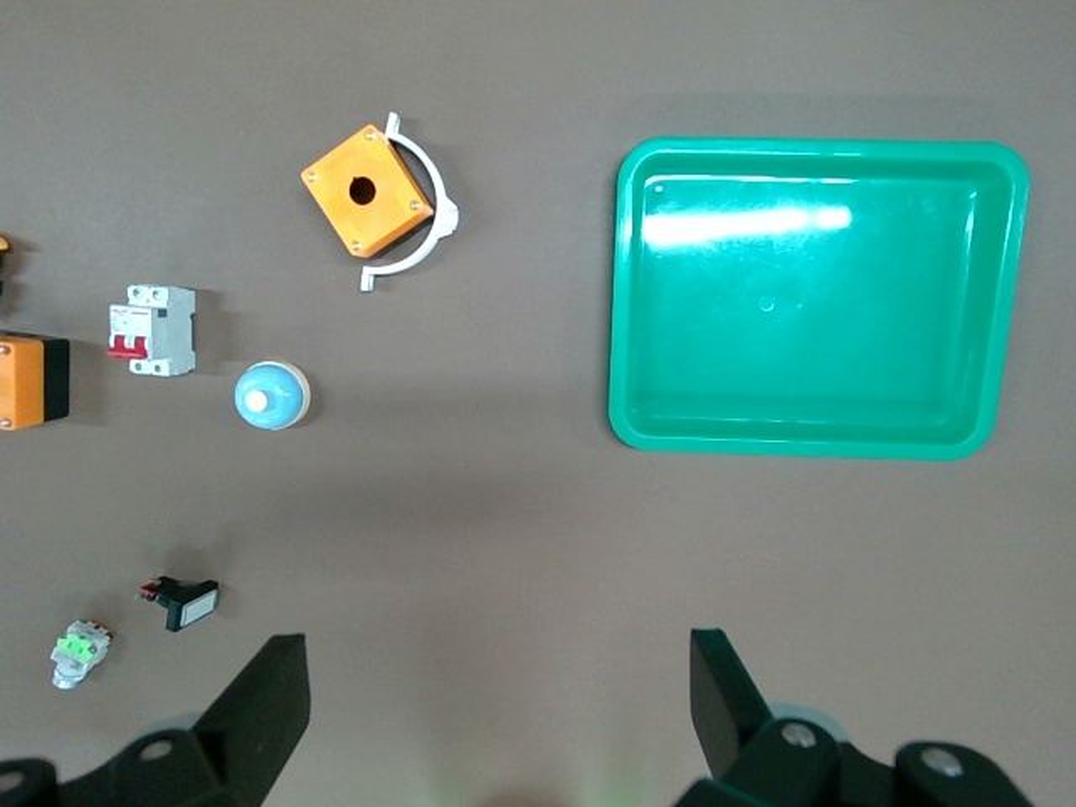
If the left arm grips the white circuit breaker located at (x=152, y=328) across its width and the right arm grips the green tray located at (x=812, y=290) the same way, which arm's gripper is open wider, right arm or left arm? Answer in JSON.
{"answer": "right arm"}

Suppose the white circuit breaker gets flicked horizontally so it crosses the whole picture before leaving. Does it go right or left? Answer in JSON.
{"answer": "right"}

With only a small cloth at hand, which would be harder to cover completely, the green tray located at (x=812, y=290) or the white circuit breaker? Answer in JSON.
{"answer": "the green tray"}

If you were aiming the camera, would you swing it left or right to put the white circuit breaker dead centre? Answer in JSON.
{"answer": "left"}

